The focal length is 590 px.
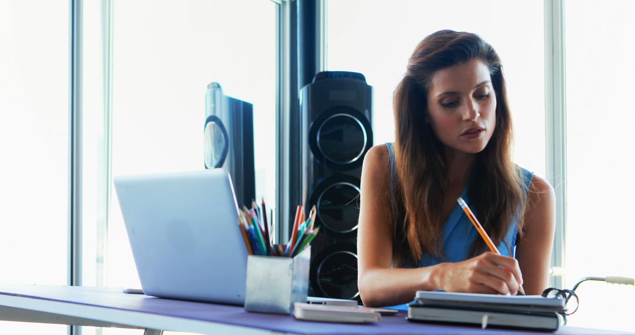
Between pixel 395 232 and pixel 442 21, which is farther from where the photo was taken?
pixel 442 21

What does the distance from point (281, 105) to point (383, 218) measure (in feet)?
7.06

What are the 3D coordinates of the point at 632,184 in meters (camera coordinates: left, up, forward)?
(-1.36, -0.07, 2.54)

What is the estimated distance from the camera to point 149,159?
2.77m

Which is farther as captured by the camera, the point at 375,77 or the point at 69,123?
the point at 375,77

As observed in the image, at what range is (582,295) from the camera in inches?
102

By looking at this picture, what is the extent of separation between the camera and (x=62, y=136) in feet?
7.93

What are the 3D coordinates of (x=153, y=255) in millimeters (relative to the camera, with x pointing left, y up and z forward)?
(296, -158, 1059)

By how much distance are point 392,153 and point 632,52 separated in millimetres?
1540

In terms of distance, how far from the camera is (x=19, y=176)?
2291mm

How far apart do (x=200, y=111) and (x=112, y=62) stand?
557 mm

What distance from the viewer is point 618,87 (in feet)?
8.50

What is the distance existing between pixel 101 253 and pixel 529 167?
198 cm

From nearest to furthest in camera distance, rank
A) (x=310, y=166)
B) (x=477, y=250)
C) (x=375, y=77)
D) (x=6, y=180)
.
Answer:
(x=477, y=250) < (x=6, y=180) < (x=310, y=166) < (x=375, y=77)

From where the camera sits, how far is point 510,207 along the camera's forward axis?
1.53 meters

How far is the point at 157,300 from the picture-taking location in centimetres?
106

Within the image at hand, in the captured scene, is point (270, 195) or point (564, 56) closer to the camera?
point (564, 56)

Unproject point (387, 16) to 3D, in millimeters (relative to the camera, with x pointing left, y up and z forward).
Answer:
(-388, 833, 3244)

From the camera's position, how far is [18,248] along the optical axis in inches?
89.5

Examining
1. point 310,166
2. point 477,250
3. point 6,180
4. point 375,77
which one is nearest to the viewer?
point 477,250

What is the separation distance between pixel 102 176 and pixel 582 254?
84.8 inches

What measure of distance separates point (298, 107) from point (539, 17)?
1.44 metres

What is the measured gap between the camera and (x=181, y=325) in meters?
0.78
